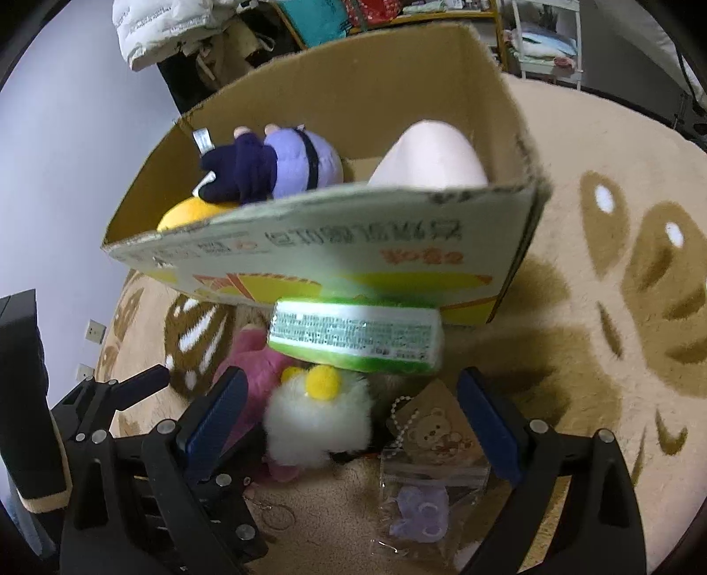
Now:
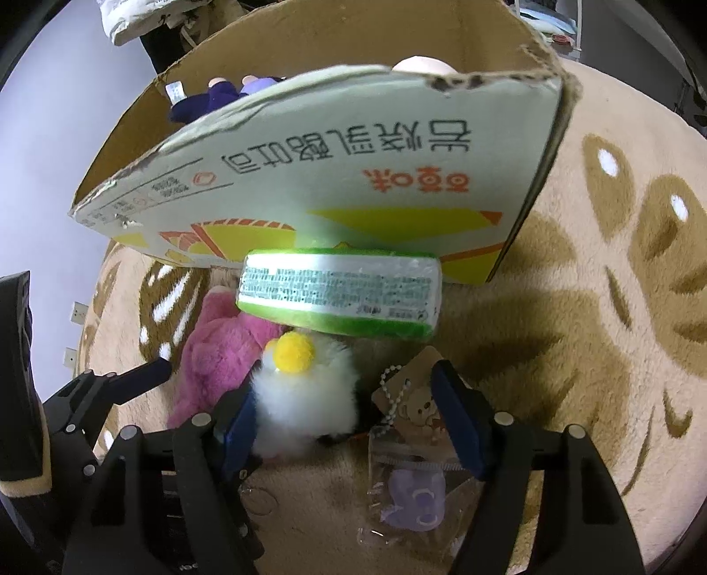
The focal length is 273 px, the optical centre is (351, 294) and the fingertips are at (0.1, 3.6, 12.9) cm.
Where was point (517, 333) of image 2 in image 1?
[513, 366]
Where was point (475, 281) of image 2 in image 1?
[476, 323]
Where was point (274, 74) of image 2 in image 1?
[294, 123]
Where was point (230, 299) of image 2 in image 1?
[259, 336]
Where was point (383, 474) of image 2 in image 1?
[393, 491]
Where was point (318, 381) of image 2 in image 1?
[340, 406]
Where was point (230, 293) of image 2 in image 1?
[260, 331]
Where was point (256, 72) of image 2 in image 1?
[277, 119]
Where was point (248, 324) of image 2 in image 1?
[269, 356]
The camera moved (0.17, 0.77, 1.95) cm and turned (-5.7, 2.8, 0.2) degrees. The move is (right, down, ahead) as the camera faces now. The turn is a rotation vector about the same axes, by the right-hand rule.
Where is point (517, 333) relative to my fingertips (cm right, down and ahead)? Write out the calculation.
In image 1: (513, 366)
Lens distortion: too large to triangulate
Depth ≈ 11.1 cm
Right of the camera ≈ 7.9 cm
Down from the camera ≈ 1.8 cm
Offset = (right, down, depth) − fingertips = (7.9, 1.8, 11.1) − (0.1, 3.6, 12.9) = (7.8, -1.8, -1.8) cm
Would closing now pinch that exact spot? no
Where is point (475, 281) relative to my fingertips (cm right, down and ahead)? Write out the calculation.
In image 1: (476, 323)
Lens distortion: small
Without the rotation = (476, 323) rotated by (5.7, -2.8, -0.2) degrees = (460, 295)
Disparity in x = 460 − 475 = -15 px
Pixels from centre = 460 − 351 = 109 px
Depth = (focal length × move right − pixels from centre × move ahead) ÷ disparity = (273 × 0.17 − 109 × 1.95) ÷ (-15) = (46.41 − 212.55) ÷ (-15) = -166.14 ÷ (-15) = 11.1 cm
Right of the camera ≈ 5.4 cm
Down from the camera ≈ -0.6 cm
Offset = (right, down, depth) − fingertips = (5.4, -0.6, 11.1) − (0.1, 3.6, 12.9) = (5.3, -4.2, -1.8) cm
Would closing now pinch that exact spot? no
